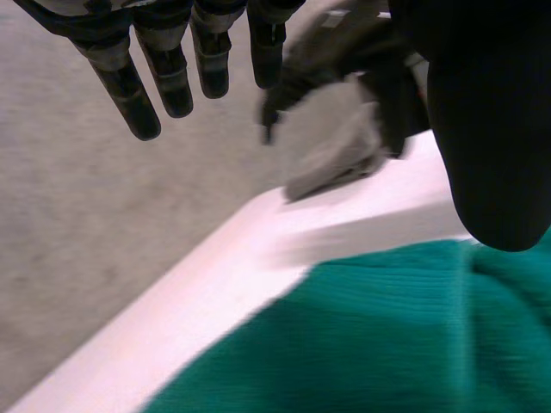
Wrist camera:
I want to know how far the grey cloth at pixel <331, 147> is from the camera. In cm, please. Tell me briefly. 59.6cm.
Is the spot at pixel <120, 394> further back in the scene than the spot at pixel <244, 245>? no
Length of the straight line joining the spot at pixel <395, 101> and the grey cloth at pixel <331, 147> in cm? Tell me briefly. Around 34.5cm.
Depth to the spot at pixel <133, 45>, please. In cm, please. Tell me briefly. Roughly 78.2cm from the viewpoint.
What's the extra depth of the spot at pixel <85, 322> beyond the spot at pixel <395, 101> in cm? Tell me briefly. 34.6cm, approximately.
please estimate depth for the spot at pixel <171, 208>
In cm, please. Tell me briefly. 76.9cm.
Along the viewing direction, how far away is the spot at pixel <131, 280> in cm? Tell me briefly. The depth is 67.1cm.
